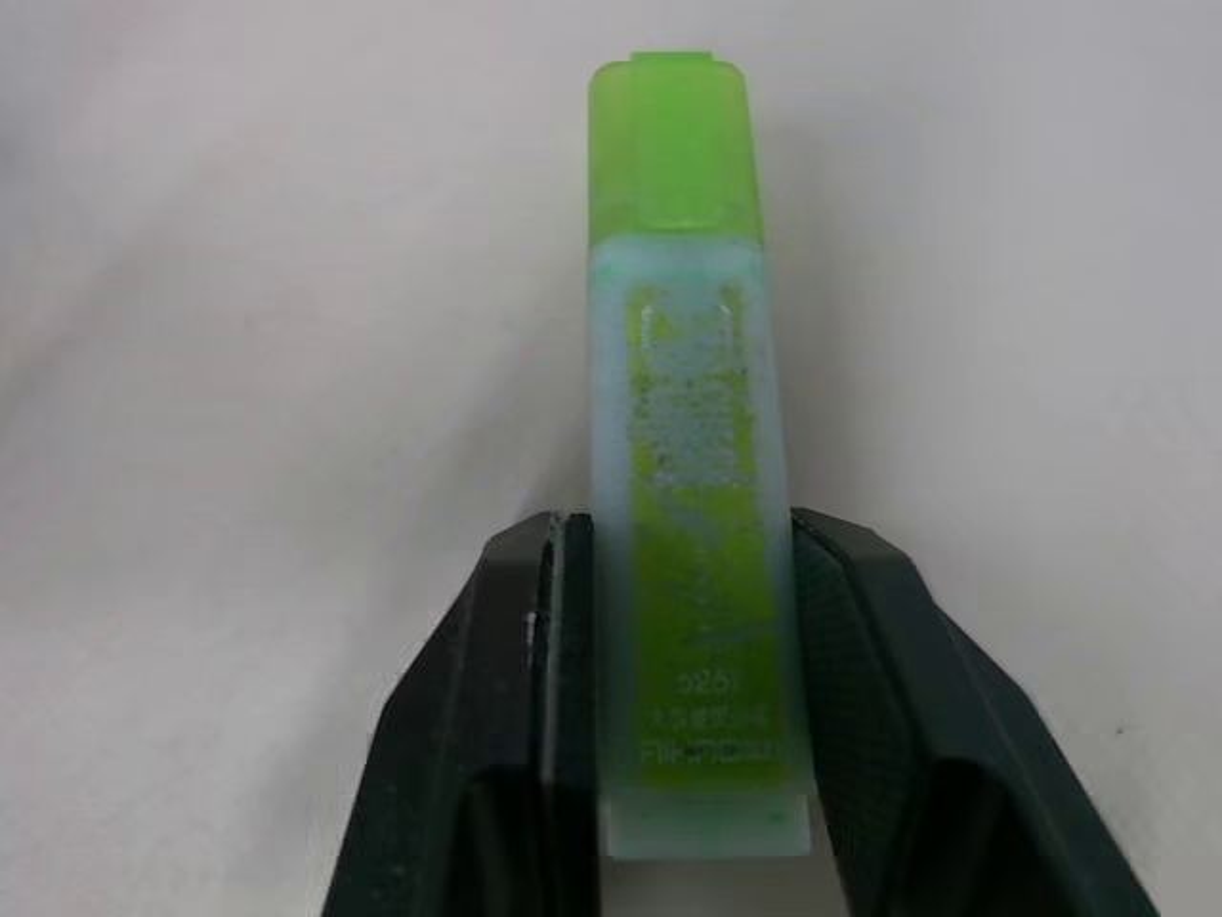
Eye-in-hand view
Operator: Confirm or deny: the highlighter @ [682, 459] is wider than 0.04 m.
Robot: No.
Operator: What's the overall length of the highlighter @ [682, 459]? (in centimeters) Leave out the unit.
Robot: 9.9
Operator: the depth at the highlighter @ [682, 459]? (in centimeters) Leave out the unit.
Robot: 8.5
